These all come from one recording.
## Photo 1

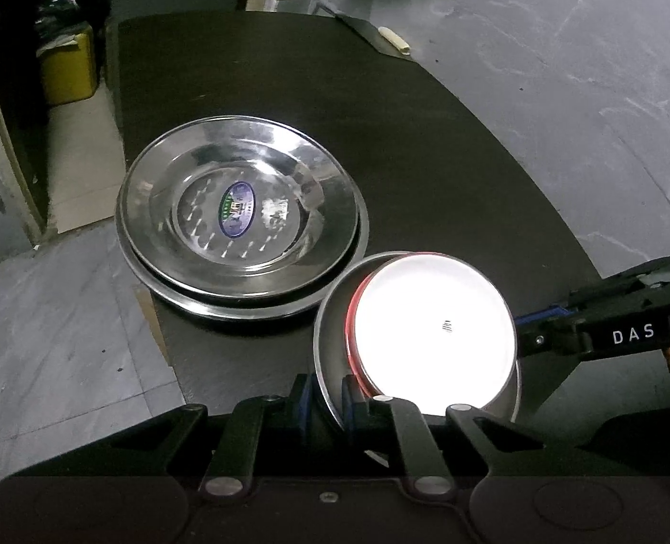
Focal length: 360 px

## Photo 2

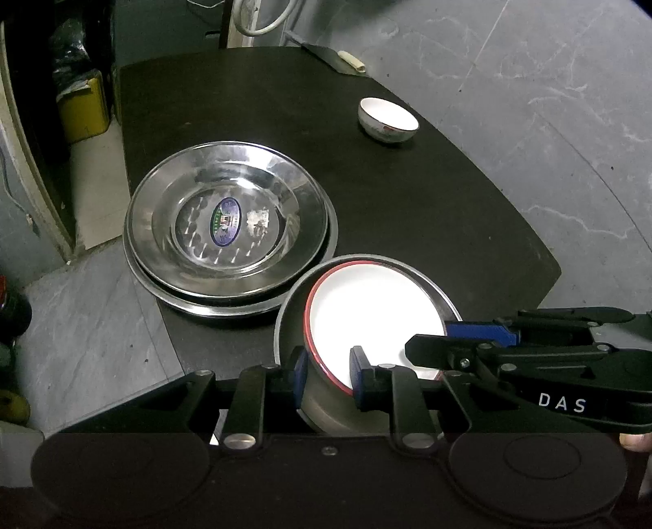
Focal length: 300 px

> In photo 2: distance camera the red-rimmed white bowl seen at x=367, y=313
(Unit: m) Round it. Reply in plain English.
Approximately 0.18 m.
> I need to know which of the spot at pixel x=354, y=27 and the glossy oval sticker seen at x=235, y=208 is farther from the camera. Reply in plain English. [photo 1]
The spot at pixel x=354, y=27.
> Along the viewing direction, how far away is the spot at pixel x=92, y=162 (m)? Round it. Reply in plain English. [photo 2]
Around 1.12 m.
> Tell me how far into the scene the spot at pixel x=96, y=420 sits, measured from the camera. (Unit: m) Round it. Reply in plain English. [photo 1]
Approximately 0.71 m.
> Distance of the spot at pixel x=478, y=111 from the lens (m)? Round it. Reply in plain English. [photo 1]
Looks like 0.48 m.
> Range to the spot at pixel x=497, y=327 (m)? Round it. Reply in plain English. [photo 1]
Approximately 0.17 m.
